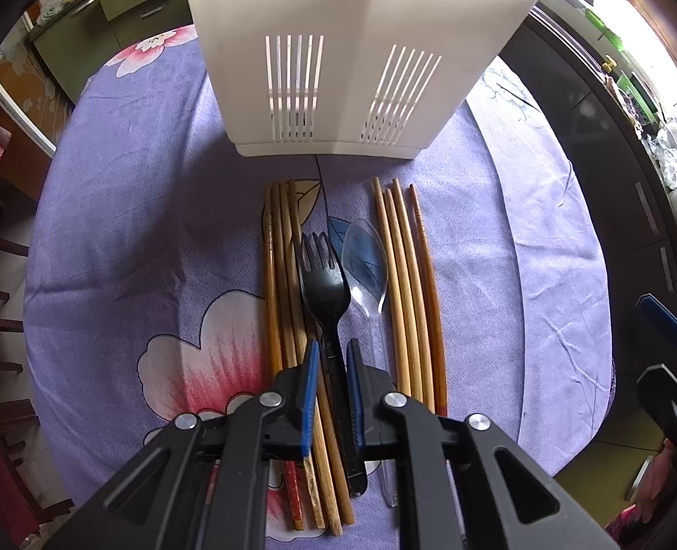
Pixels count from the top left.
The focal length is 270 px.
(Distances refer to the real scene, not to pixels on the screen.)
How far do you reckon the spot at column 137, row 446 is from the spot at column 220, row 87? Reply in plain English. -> The actual distance between the spot at column 137, row 446 and the spot at column 220, row 87 is close to 21.8 cm.
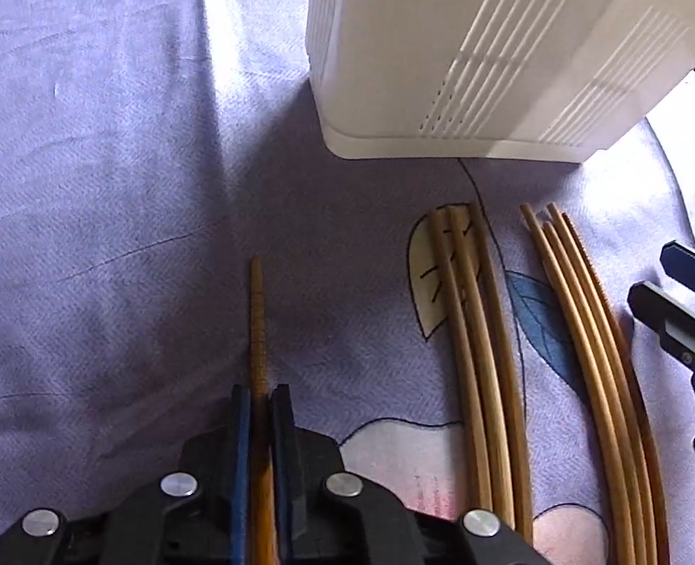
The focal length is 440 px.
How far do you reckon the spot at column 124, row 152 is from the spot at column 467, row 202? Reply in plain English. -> The actual distance between the spot at column 124, row 152 and the spot at column 467, row 202 is close to 12.9 cm.
